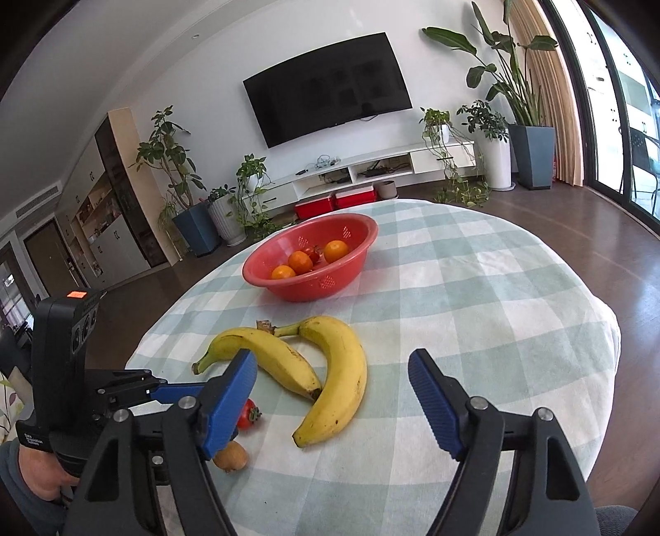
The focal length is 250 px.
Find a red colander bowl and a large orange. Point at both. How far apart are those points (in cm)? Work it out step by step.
Red colander bowl: pixel (356, 229), depth ≈ 37.4 cm
Large orange: pixel (335, 250), depth ≈ 35.3 cm
Offset in the image plane ≈ 4.7 cm
Depth offset = 37.4 − 35.3 = 2.1 cm
Straight-line distance = √(offset in the image plane² + depth offset²) = √(4.7² + 2.1²) = 5.1 cm
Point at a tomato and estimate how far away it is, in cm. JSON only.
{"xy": [251, 414], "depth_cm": 18.5}
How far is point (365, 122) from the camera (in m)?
1.83
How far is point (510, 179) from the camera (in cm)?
155.5
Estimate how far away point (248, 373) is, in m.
0.10
